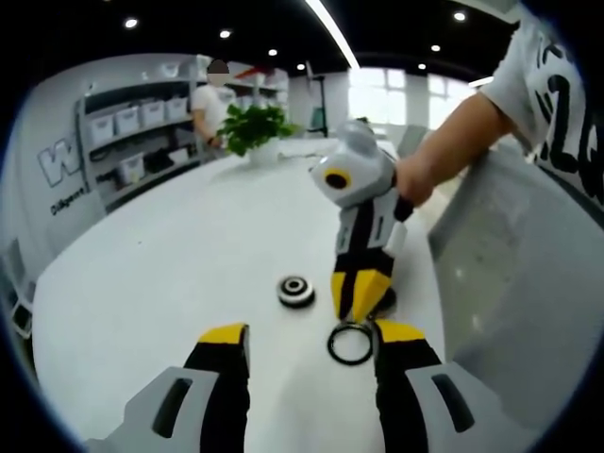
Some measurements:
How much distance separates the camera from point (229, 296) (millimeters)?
The distance between the lens and point (229, 296) is 231 mm.
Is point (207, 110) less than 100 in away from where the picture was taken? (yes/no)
Yes
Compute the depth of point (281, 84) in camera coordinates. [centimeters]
Point (281, 84) is at a depth of 361.1 cm.
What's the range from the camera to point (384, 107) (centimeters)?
The estimated depth of point (384, 107) from the camera is 381.1 cm.
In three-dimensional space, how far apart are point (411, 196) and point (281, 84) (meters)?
A straight line from point (411, 196) to point (281, 84) would be 4.768 m long.
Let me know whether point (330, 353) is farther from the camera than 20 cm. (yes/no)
No
